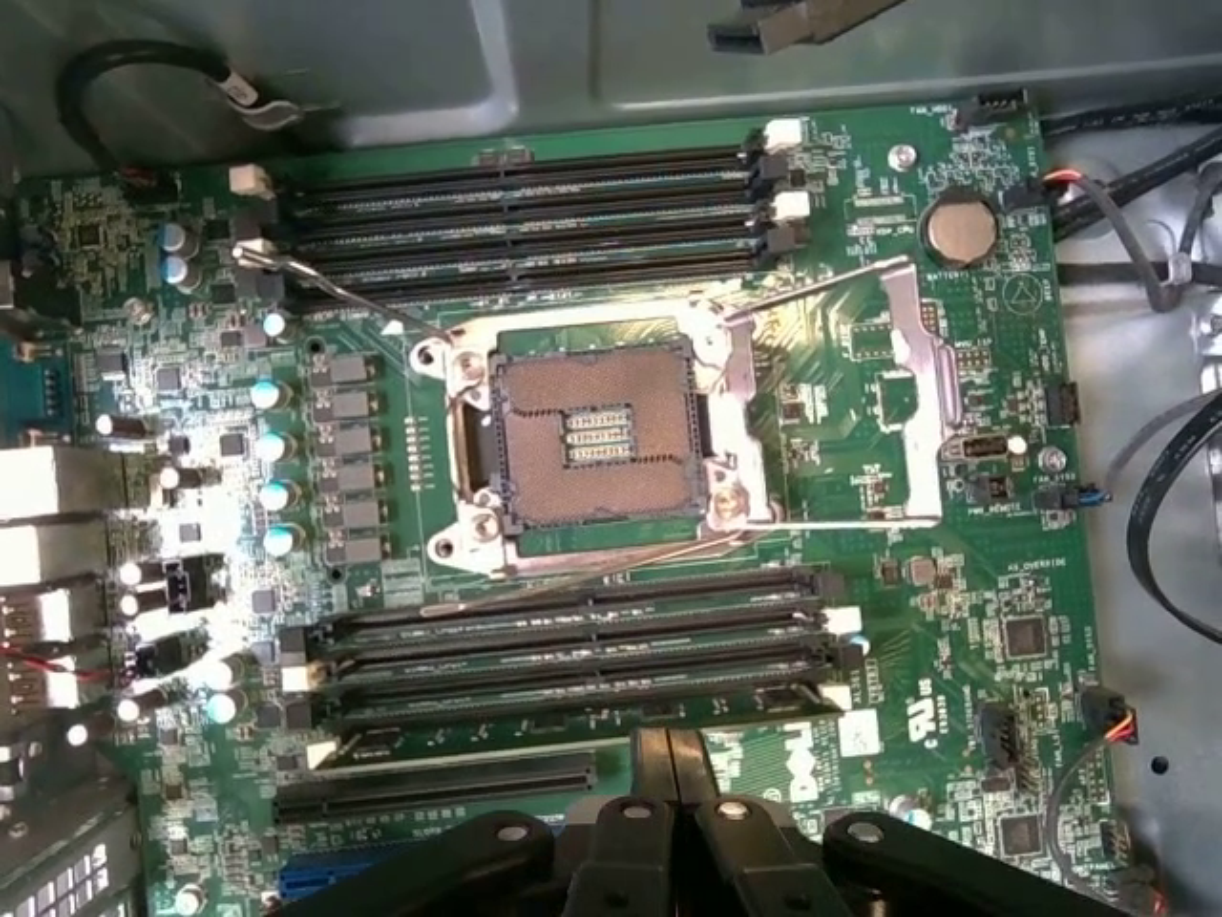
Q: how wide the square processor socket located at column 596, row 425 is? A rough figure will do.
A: 2 inches
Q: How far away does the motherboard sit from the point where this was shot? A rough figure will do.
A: 9 inches
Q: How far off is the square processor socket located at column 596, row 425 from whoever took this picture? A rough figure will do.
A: 9 inches
